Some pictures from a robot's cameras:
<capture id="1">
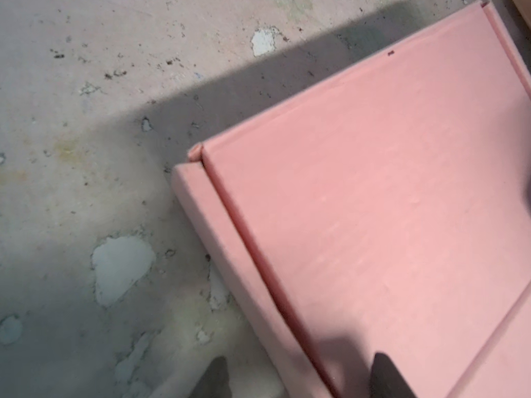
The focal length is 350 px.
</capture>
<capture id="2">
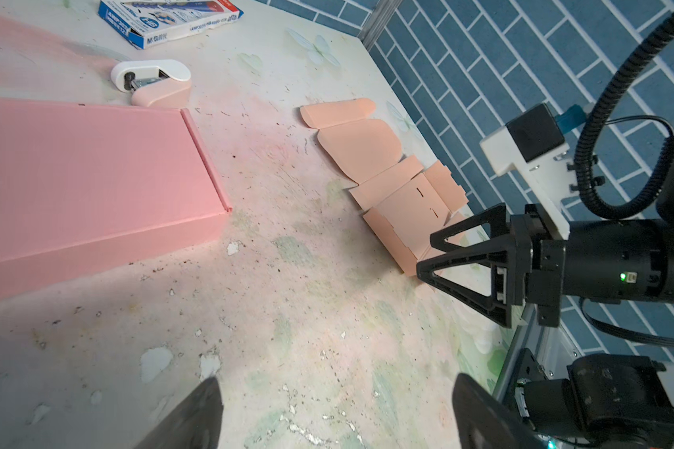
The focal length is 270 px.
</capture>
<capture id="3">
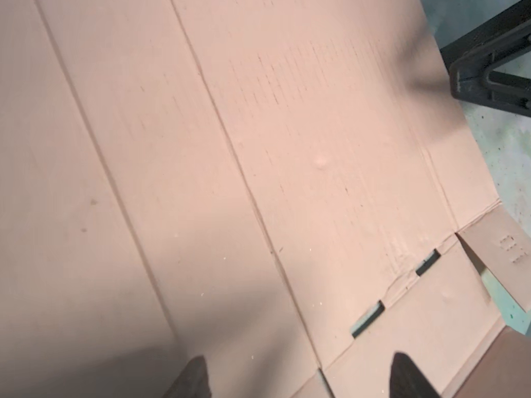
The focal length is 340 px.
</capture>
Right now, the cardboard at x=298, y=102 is 93 millimeters from the gripper tips.
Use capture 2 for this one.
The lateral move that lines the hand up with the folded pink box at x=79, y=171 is 163 millimeters left.
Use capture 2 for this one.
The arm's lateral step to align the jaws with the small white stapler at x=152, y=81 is 175 millimeters left.
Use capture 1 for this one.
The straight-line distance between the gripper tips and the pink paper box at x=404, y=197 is 60 millimeters.
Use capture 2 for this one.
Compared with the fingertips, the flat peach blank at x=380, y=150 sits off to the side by 89 millimeters right.
